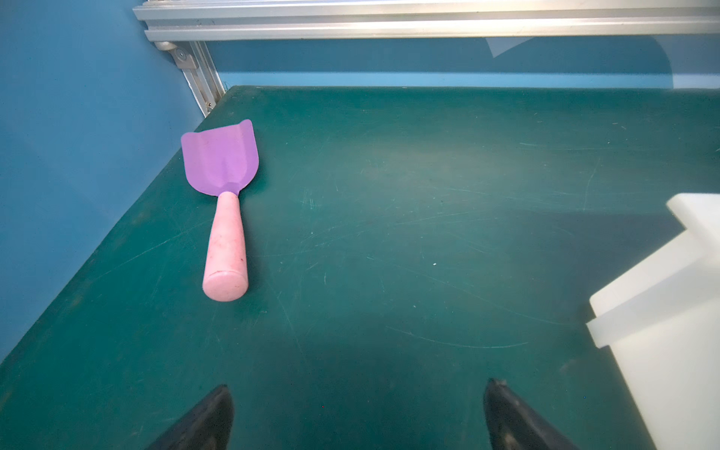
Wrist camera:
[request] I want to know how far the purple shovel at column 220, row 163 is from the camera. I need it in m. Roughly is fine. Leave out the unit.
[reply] 0.23
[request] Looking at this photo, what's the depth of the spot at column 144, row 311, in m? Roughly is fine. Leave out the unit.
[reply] 0.18
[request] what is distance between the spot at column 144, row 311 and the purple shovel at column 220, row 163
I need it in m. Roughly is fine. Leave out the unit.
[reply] 0.13
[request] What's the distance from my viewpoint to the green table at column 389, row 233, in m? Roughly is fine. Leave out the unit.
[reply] 0.20
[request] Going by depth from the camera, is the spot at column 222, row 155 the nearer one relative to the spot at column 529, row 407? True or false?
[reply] false
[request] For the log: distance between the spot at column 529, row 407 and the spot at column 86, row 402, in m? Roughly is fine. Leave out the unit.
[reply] 0.25
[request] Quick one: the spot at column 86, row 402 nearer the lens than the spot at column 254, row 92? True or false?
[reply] true
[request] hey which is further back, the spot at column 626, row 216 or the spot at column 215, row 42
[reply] spot at column 215, row 42
